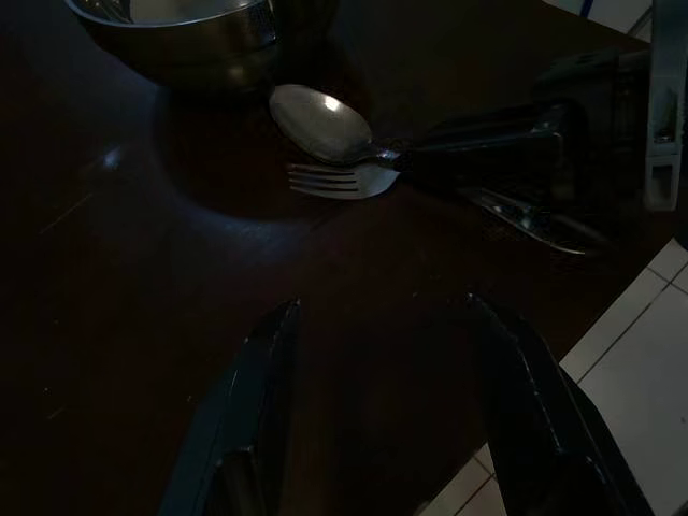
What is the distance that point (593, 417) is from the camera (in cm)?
7.0

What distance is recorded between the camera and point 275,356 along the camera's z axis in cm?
8.6

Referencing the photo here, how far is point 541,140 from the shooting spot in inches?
5.97

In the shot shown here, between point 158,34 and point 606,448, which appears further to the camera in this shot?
point 158,34

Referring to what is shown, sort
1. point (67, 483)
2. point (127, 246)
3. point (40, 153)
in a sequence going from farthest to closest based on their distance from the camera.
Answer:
1. point (40, 153)
2. point (127, 246)
3. point (67, 483)

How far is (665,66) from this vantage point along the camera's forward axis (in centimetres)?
12.7

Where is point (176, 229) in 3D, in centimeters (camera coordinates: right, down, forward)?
(-8.9, -1.5, 23.0)

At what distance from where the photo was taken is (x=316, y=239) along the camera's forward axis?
0.709 feet

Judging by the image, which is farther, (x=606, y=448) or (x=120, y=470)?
(x=120, y=470)

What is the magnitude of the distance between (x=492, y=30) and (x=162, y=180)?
229mm

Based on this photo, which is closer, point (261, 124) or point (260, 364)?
point (260, 364)

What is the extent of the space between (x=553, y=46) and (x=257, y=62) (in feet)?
0.59

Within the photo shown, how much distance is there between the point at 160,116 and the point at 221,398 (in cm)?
25.6

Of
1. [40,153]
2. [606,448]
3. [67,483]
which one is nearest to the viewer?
[606,448]

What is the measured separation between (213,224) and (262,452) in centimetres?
17.5

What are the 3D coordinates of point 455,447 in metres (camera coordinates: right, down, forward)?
(0.040, 0.070, 0.161)

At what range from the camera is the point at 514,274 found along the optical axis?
19.4 centimetres

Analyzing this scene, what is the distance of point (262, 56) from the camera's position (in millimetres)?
232

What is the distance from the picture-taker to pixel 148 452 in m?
0.17

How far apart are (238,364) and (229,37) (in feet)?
0.61

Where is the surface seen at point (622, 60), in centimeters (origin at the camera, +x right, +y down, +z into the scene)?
(9.3, -6.6, 14.6)

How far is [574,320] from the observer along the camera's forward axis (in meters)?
0.18

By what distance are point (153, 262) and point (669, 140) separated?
0.716ft
